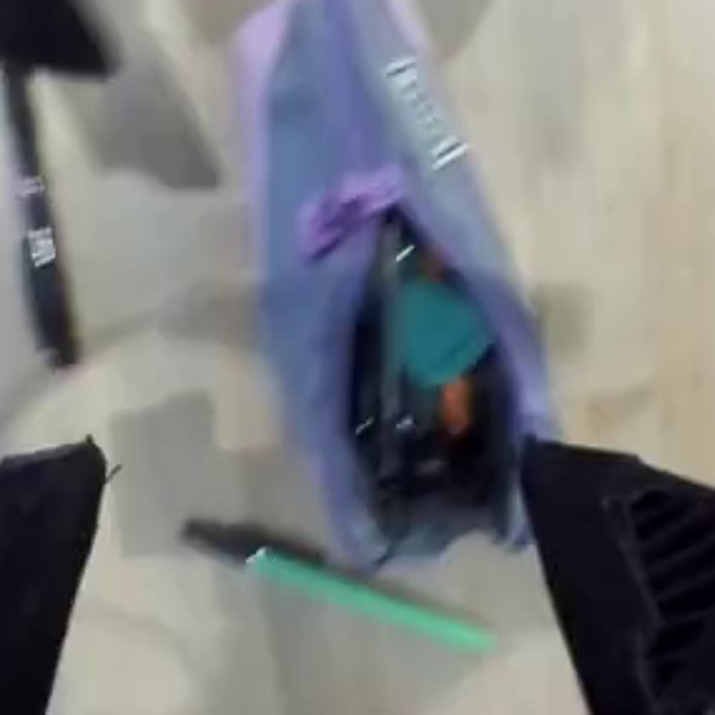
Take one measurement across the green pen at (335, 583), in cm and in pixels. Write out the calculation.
Actual size ≈ 14.7 cm
Edge pixels: (186, 522), (490, 647)
Size in pixels = √((490 − 186)² + (647 − 522)²) = 329 px
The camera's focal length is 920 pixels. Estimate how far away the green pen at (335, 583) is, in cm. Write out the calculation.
Depth = focal length × actual size ÷ size in pixels = 920 × 14.7 ÷ 329 = 41.1 cm
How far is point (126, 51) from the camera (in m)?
0.37
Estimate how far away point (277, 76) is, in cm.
33.6
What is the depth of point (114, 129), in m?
0.37
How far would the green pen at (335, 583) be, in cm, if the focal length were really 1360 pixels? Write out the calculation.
Depth = focal length × actual size ÷ size in pixels = 1360 × 14.7 ÷ 329 = 60.8 cm
